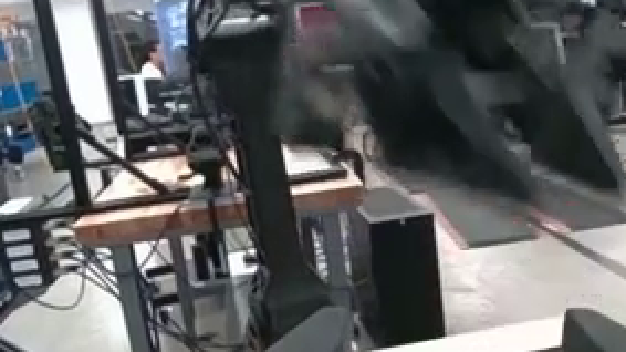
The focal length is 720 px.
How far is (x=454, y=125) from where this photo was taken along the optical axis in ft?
1.012

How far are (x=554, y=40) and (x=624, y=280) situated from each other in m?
2.897

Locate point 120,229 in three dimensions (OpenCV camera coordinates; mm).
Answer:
(-483, 138, 1850)

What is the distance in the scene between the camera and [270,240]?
69.7 centimetres

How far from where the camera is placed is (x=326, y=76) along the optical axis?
0.331 metres

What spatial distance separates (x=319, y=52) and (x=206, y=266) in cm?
245.1

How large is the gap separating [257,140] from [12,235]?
4.979ft

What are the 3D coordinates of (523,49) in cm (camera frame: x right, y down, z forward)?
(10.7, -6.4, 35.3)

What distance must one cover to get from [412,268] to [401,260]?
5.4 cm

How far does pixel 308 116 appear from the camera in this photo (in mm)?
341

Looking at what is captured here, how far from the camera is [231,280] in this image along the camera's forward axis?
8.607ft

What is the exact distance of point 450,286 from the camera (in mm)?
3114

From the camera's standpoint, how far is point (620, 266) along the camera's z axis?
3.073 m

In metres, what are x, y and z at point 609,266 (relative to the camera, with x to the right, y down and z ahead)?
(1.363, 0.413, 3.090)

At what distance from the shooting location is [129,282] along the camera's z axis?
1.944 meters

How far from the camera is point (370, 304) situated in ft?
8.132
